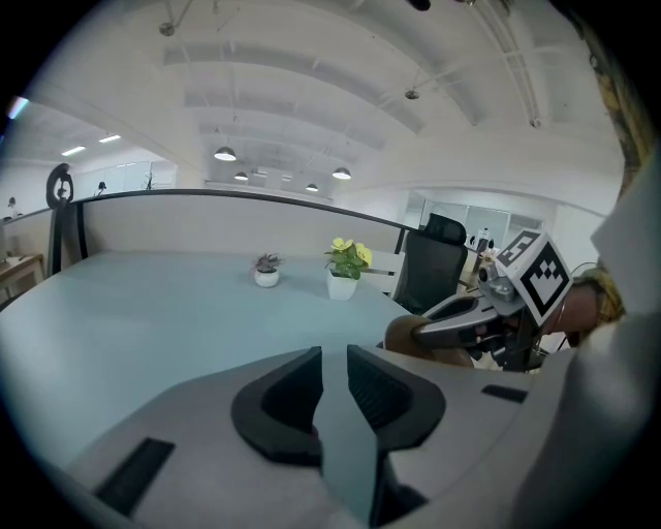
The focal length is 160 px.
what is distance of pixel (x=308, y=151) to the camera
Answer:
About 4.09 meters.
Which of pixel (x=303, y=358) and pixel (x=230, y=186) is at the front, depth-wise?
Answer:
Pixel (x=303, y=358).
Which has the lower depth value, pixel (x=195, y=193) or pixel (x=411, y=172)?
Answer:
Pixel (x=195, y=193).
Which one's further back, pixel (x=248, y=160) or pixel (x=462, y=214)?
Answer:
Pixel (x=248, y=160).
